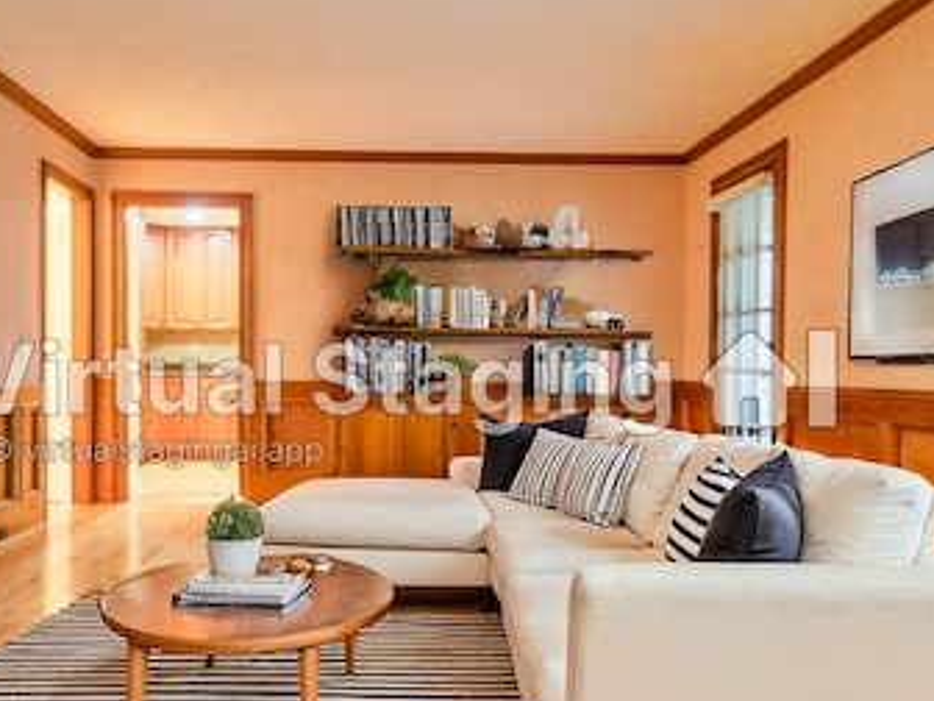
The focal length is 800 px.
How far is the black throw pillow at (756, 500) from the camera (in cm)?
182.7
